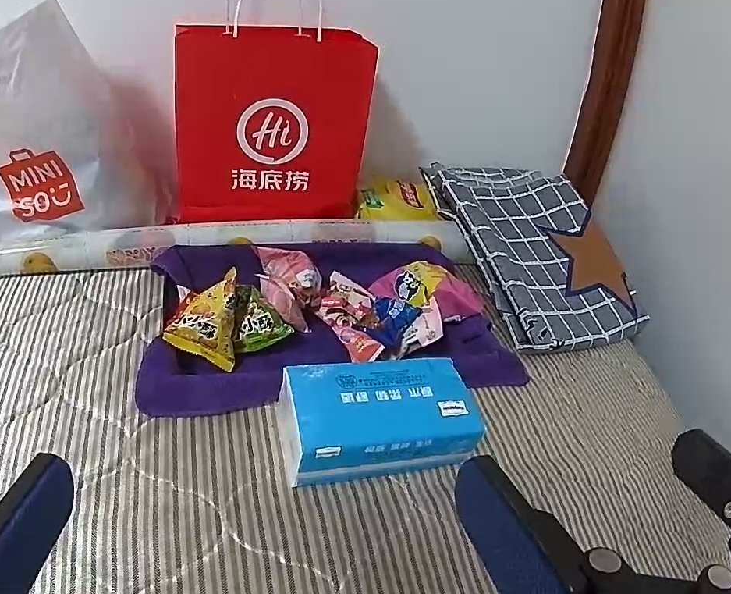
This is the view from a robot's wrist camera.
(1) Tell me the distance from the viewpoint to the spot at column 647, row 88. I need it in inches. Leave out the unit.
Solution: 25.9
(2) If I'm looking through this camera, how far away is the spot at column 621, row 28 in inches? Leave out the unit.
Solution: 25.5
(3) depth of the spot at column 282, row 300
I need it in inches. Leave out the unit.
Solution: 18.1
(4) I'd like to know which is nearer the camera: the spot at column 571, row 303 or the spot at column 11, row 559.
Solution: spot at column 11, row 559
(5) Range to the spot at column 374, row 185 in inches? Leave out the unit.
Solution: 27.6
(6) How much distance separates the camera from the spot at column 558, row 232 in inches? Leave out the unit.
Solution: 27.3
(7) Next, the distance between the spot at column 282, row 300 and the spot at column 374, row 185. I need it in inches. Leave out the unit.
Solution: 12.2
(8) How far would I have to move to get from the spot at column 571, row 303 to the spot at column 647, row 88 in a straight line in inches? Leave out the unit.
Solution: 16.4
